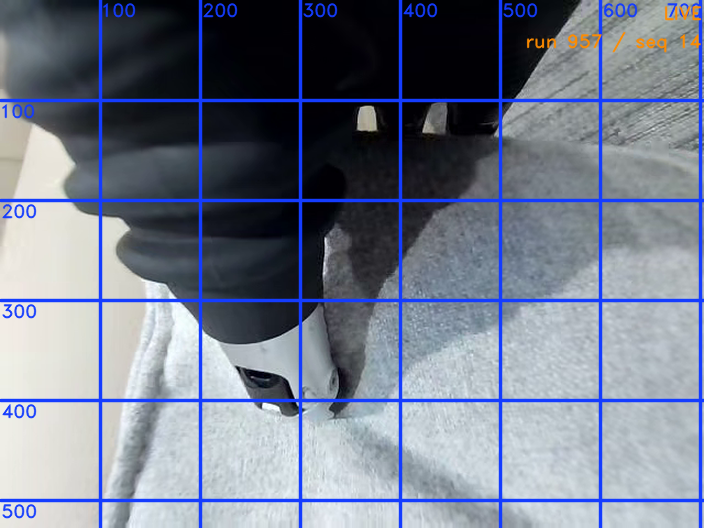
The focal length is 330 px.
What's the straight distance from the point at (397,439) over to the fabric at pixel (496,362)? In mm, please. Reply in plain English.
The distance separating the point at (397,439) and the fabric at pixel (496,362) is roughly 34 mm.
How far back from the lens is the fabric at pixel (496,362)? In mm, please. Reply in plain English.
The camera is separated from the fabric at pixel (496,362) by 87 mm.
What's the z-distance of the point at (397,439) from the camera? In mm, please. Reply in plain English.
The depth of the point at (397,439) is 90 mm.
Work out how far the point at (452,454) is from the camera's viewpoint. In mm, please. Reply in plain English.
In camera coordinates, the point at (452,454) has a depth of 84 mm.
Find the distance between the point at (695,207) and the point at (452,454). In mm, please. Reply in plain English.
Measured in 3D, the distance from the point at (695,207) to the point at (452,454) is 90 mm.
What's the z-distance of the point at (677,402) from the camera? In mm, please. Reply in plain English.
From the lens, the point at (677,402) is about 74 mm away.
